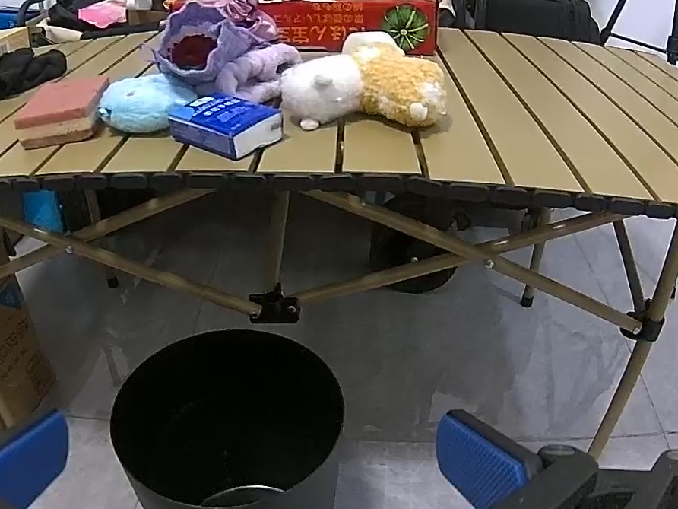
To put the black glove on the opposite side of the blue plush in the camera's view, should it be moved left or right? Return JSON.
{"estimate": "right"}
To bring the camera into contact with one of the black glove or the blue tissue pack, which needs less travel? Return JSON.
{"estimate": "the blue tissue pack"}
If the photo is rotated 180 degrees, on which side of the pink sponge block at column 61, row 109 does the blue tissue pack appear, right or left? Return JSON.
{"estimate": "left"}
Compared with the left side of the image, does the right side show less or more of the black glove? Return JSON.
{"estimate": "less"}
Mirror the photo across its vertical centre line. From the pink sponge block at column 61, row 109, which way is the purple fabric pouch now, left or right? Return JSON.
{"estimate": "left"}
